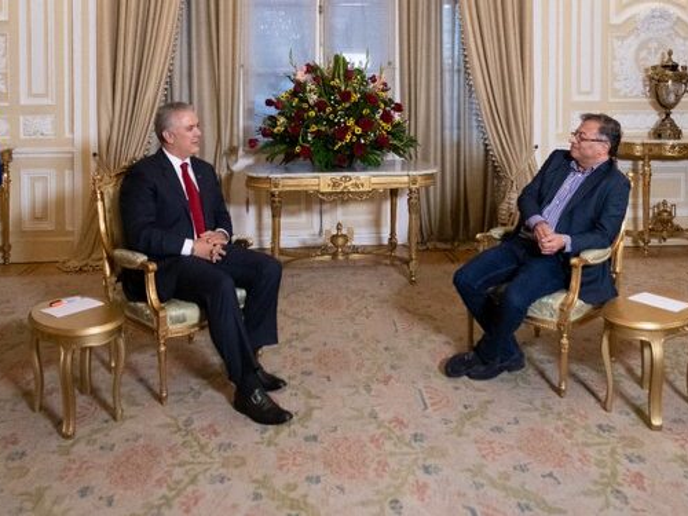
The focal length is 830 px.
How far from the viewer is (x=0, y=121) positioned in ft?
20.6

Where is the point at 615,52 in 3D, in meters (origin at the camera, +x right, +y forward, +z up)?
(2.20, 6.70, 1.66)

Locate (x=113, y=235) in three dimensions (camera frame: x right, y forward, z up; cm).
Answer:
(-101, 364, 10)

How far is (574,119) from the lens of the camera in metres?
6.74

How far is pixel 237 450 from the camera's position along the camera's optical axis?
297 cm

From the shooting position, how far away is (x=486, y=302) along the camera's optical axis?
3.73 m

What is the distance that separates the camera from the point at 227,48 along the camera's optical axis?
6247mm

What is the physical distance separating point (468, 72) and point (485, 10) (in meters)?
0.48

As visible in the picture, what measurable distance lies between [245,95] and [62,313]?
363cm

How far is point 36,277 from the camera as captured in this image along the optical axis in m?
5.86

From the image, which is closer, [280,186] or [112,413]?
[112,413]

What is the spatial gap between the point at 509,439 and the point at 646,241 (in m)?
4.03

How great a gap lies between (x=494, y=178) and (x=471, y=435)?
3918mm

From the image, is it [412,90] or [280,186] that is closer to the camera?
[280,186]

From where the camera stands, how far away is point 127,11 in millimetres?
6082

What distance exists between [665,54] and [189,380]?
495 centimetres

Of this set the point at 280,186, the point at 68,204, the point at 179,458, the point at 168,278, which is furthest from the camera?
the point at 68,204

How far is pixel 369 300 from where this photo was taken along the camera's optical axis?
5.14 metres

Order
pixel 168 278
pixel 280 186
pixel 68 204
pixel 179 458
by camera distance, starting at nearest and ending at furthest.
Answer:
pixel 179 458, pixel 168 278, pixel 280 186, pixel 68 204

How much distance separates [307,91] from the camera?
220 inches

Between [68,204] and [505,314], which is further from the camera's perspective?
[68,204]

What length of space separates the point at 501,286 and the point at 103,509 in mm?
1956

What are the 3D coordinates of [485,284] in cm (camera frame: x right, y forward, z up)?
(64, 376, -12)
